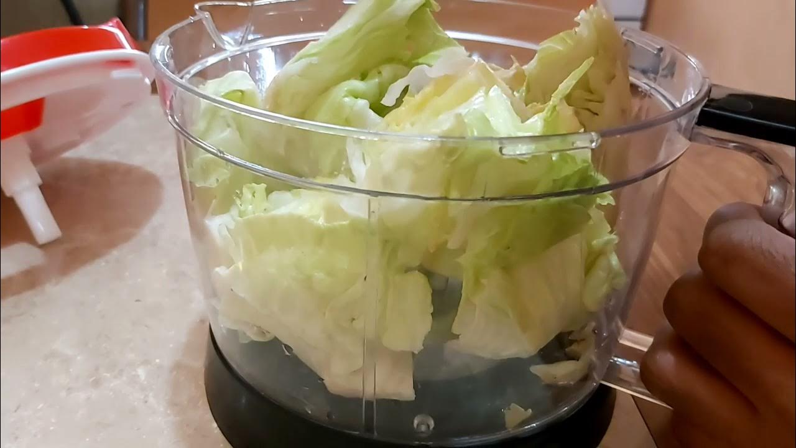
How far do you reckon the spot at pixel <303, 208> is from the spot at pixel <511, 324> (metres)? 0.077
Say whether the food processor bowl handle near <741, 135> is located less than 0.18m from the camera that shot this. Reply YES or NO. NO
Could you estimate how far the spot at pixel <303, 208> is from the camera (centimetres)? 34.2
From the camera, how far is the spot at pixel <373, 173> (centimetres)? 32.3
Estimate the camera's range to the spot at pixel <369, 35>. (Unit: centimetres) 38.0
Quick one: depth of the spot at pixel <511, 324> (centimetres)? 33.7
